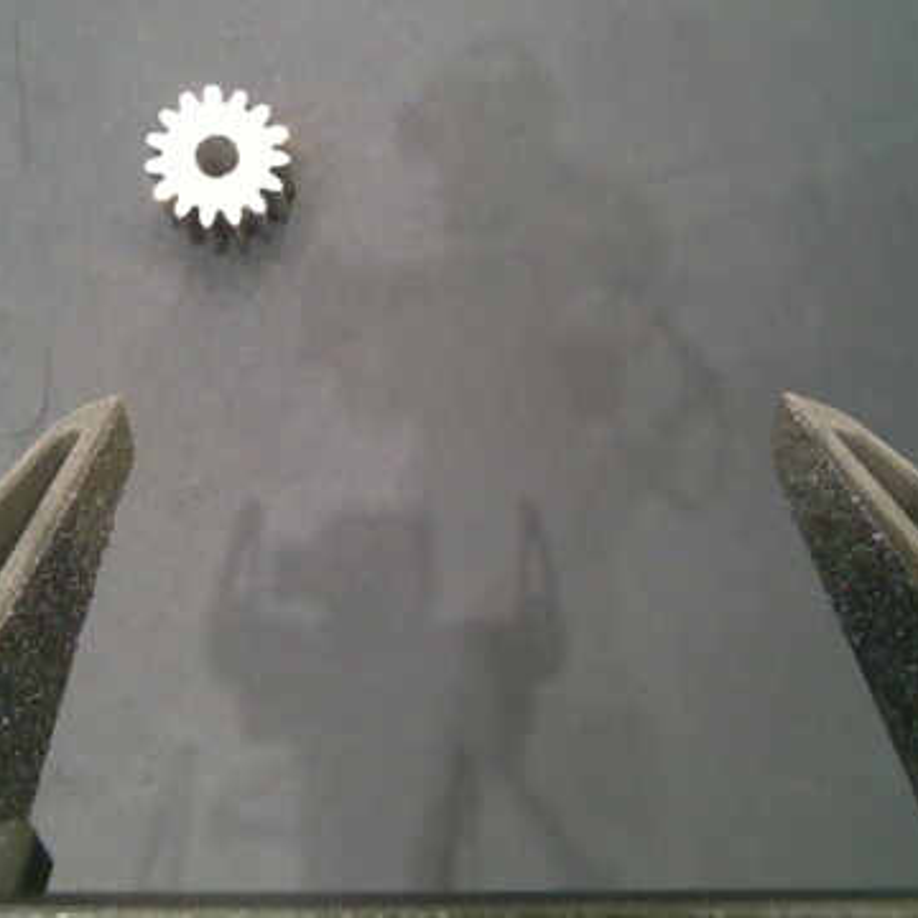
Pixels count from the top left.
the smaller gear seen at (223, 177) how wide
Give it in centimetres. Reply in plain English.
The width of the smaller gear seen at (223, 177) is 4.6 centimetres.
